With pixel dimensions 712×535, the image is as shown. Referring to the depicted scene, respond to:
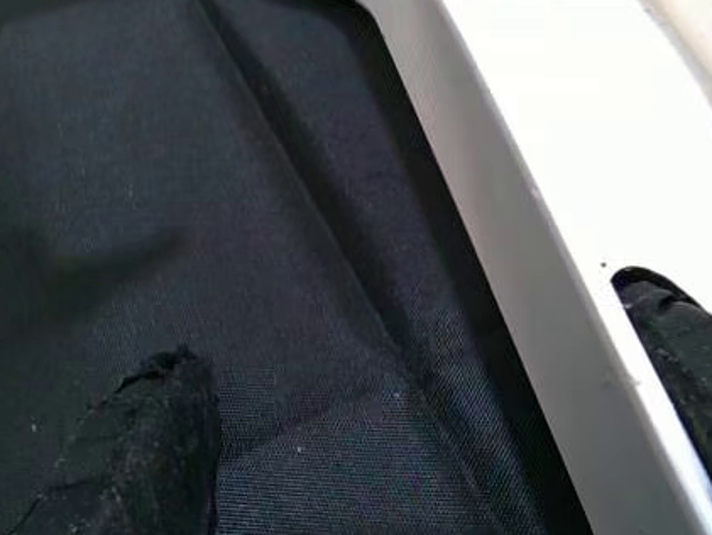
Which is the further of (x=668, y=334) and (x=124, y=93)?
(x=124, y=93)

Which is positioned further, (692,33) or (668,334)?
(692,33)

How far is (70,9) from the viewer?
0.186m

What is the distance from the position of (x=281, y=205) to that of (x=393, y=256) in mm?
29

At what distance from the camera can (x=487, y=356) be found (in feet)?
0.384

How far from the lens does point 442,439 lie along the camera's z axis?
0.109 metres

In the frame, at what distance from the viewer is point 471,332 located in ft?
0.397

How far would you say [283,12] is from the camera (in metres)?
0.184

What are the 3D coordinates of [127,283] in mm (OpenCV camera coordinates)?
(-44, 3, 131)

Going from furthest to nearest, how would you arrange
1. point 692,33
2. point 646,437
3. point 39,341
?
1. point 692,33
2. point 39,341
3. point 646,437

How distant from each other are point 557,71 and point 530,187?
0.401 ft

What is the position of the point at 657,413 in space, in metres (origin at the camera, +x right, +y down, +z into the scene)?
(0.031, 0.015, 0.071)

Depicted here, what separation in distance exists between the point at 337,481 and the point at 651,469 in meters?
0.050

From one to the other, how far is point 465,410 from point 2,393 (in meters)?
0.078

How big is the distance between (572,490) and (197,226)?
3.39 inches

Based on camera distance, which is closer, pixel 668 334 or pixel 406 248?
pixel 668 334

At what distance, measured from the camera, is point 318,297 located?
129mm

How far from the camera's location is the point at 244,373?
11.7cm

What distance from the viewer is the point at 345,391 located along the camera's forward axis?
0.115 metres

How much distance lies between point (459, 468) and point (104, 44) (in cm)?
14.0

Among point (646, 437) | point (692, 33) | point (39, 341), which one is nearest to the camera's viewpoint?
point (646, 437)

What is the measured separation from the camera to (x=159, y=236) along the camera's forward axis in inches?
5.46

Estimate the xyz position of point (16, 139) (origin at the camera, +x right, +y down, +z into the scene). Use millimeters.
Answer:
(-78, -29, 154)
